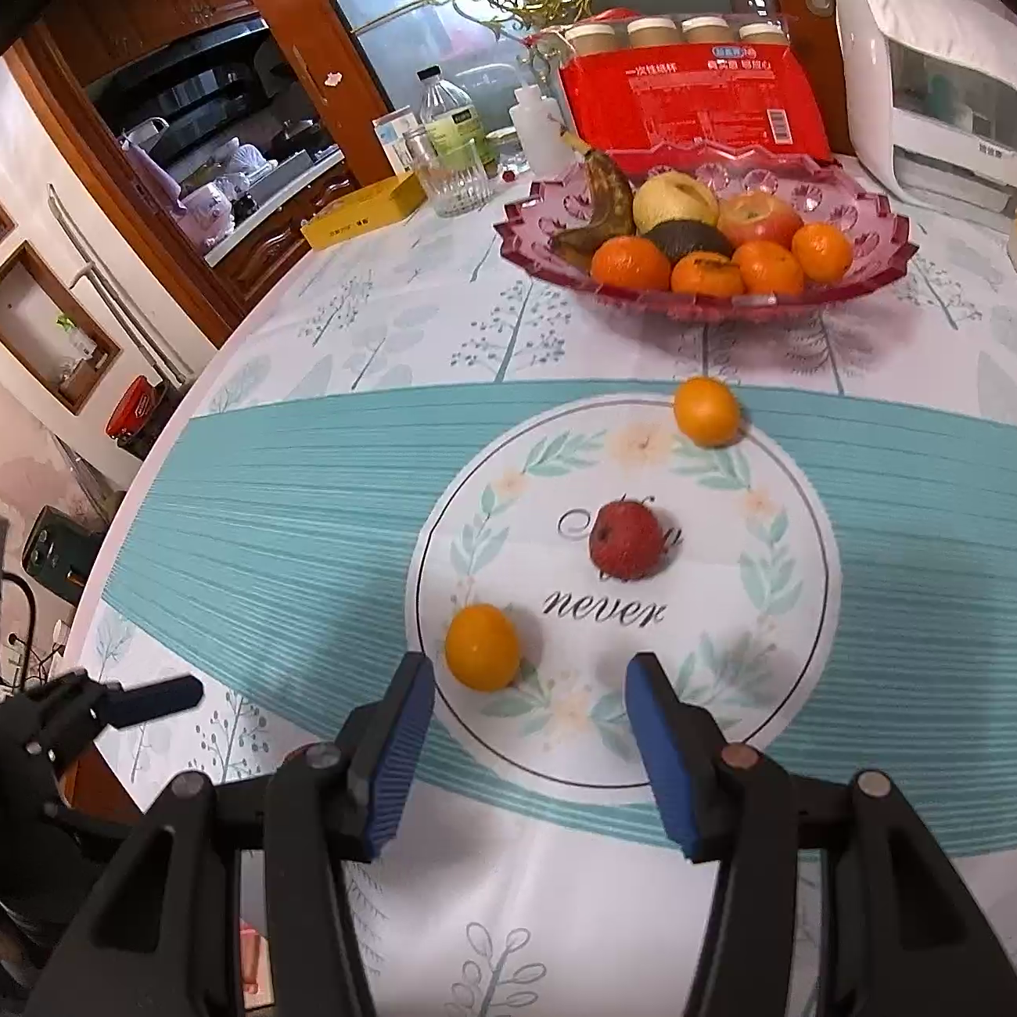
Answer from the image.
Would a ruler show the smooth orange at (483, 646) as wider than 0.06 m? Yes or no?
no

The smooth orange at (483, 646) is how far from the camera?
0.183 m

